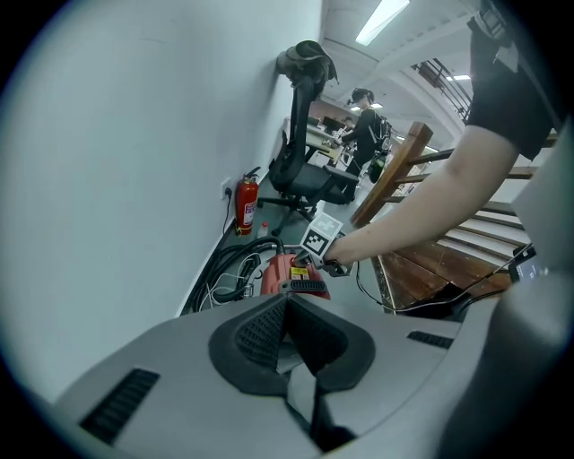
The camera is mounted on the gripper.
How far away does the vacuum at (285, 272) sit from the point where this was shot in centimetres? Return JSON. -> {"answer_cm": 44.5}
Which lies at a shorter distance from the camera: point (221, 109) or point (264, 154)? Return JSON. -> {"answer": "point (221, 109)"}
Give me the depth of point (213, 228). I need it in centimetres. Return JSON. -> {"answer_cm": 69.0}
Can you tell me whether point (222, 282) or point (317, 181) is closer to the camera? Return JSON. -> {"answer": "point (222, 282)"}
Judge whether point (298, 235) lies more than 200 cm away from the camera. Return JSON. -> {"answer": false}
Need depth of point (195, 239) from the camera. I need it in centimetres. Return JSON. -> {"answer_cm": 53.4}
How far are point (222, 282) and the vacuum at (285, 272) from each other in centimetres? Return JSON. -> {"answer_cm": 49.4}
